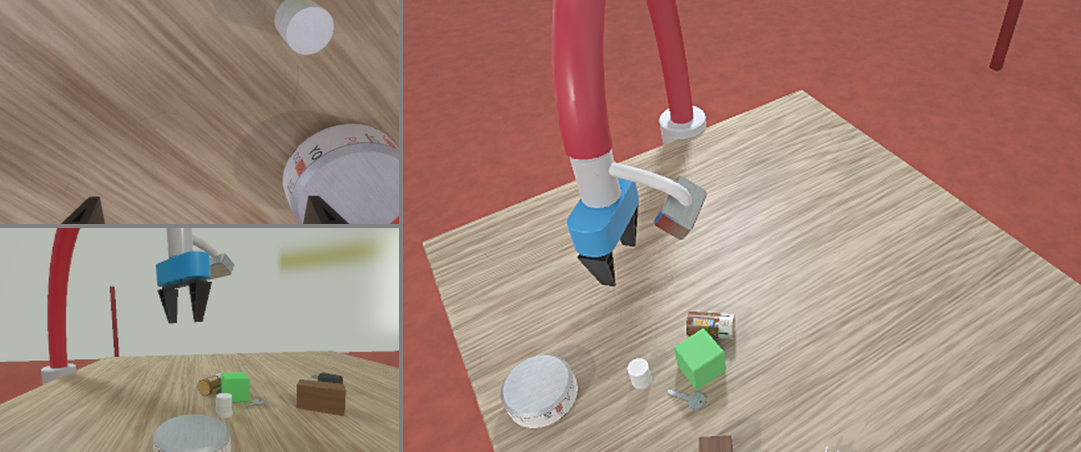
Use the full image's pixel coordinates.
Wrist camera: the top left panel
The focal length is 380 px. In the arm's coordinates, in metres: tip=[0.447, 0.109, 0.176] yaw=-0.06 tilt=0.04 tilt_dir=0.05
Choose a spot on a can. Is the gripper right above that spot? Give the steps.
Can: at (350, 175)
Where the gripper would land: (194, 59)
Error right in the image ≈ 0.101 m
Error up in the image ≈ -0.069 m
Image right, in the arm's axes = (cos(yaw), sin(yaw)) = (cos(-0.06), sin(-0.06)) = (0.998, -0.060)
Image up, in the arm's axes = (-sin(yaw), cos(yaw)) = (0.060, 0.998)
Move = error right * image right + error up * image up = 0.101 * (0.998, -0.060) + (-0.069) * (0.060, 0.998) = (0.097, -0.075) m
New position = tip + move = (0.447, 0.109) + (0.097, -0.075) = (0.544, 0.034) m
Length of the move = sqrt(0.097^2 + (-0.075)^2) = 0.123 m
Lined up (within 0.02 m)? 0.123 >= 0.02, so no
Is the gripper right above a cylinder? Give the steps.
Cylinder: at (303, 24)
Where the gripper would land: (194, 59)
Error right in the image ≈ 0.057 m
Error up in the image ≈ 0.027 m
Image right, in the arm's axes = (cos(yaw), sin(yaw)) = (cos(-0.06), sin(-0.06)) = (0.998, -0.060)
Image up, in the arm's axes = (-sin(yaw), cos(yaw)) = (0.060, 0.998)
Move = error right * image right + error up * image up = 0.057 * (0.998, -0.060) + 0.027 * (0.060, 0.998) = (0.059, 0.024) m
New position = tip + move = (0.447, 0.109) + (0.059, 0.024) = (0.506, 0.133) m
Length of the move = sqrt(0.059^2 + 0.024^2) = 0.064 m
Lined up (within 0.02 m)? 0.064 >= 0.02, so no
